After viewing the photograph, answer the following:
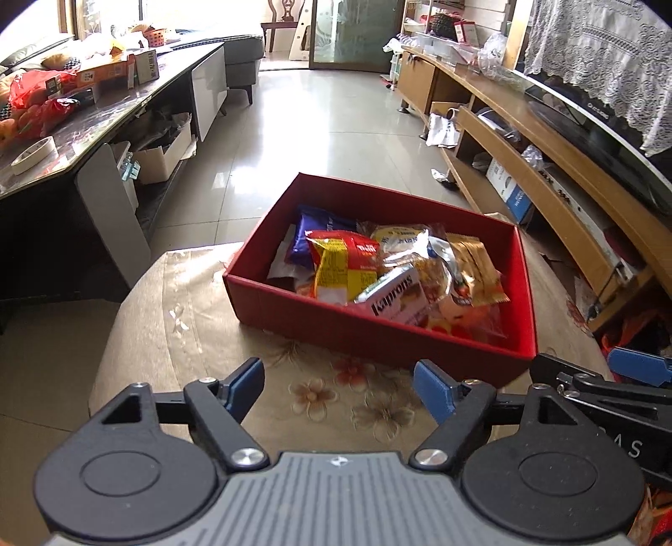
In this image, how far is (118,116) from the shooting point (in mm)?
371

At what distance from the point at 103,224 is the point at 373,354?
16.77 inches

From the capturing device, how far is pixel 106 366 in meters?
0.25

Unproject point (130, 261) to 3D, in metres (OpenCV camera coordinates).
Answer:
(-0.364, -0.050, 0.455)

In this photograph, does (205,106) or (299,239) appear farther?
(205,106)

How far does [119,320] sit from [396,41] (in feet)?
6.49

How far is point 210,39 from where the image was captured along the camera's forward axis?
1.04 meters

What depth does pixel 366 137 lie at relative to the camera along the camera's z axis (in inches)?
46.99

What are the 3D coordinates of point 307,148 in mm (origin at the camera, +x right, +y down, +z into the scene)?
(-121, -530, 1087)

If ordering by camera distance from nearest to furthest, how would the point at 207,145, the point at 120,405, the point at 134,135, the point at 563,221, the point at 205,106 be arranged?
the point at 120,405 < the point at 563,221 < the point at 134,135 < the point at 205,106 < the point at 207,145

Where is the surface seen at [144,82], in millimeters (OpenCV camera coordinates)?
(-490, -522, 538)

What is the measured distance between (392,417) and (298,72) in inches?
97.86

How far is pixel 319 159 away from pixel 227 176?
12.95 inches

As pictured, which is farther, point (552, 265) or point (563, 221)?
point (552, 265)

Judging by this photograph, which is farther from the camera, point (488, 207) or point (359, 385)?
point (488, 207)

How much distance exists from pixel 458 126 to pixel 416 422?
992 millimetres

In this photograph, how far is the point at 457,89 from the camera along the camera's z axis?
3.344 feet

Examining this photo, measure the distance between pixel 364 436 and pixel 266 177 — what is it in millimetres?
881

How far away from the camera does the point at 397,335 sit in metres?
0.24

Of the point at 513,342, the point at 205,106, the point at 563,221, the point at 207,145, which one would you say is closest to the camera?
the point at 513,342

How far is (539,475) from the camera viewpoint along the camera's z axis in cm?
4.5

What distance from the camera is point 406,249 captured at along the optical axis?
0.32m

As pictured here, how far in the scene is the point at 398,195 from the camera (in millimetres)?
345
